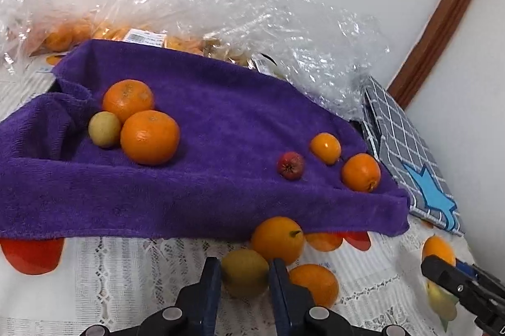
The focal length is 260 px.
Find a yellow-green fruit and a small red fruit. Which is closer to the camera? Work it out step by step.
Yellow-green fruit: pixel (244, 267), depth ≈ 11.8 cm
Small red fruit: pixel (290, 164), depth ≈ 20.8 cm
Comparison: 11.8 < 20.8
Closer to the camera: yellow-green fruit
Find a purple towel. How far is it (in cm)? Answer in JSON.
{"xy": [41, 179], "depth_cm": 9.2}
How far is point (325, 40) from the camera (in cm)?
31.6
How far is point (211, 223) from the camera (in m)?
0.145
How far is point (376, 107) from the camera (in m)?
0.373
